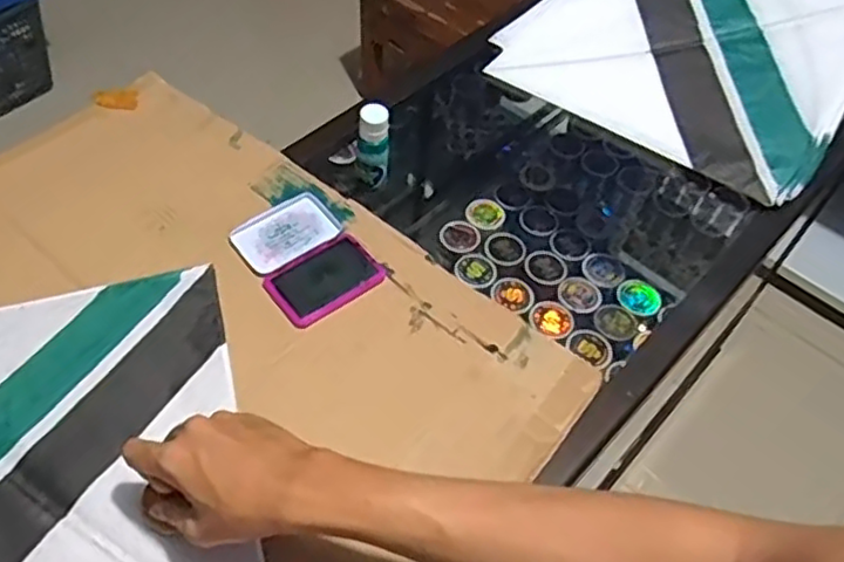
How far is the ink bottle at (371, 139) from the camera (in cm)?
75.2
